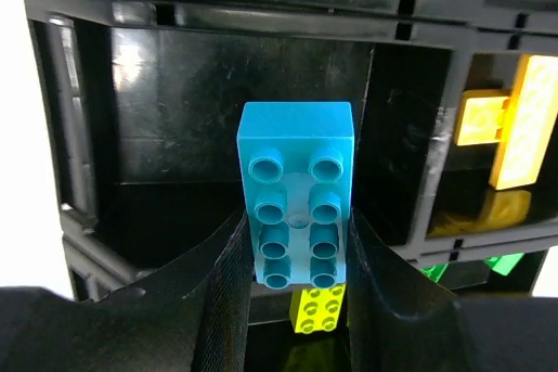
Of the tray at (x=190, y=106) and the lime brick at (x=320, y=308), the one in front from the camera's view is the tray.
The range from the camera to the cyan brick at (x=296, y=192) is 5.0 in.
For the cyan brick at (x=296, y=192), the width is 1.2 in.
